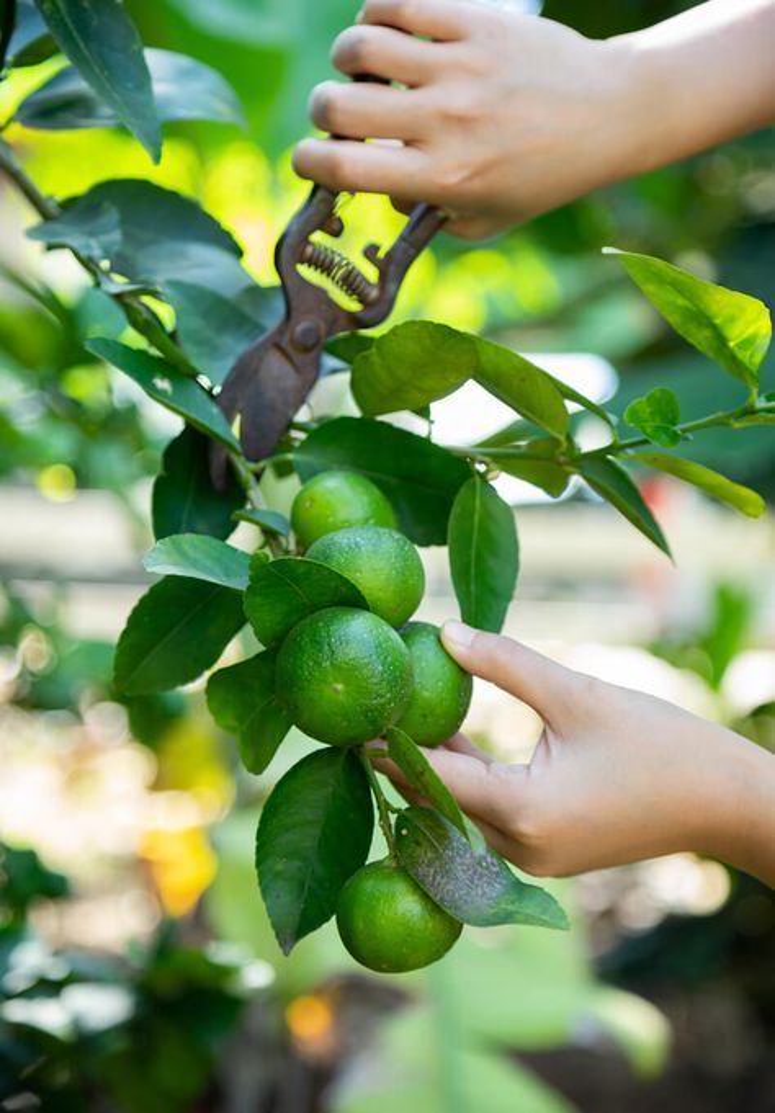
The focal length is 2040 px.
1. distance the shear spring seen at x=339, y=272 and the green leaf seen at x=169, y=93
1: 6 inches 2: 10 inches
1
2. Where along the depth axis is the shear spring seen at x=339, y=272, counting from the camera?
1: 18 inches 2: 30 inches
2
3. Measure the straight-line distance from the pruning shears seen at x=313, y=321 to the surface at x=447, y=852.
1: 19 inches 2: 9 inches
2
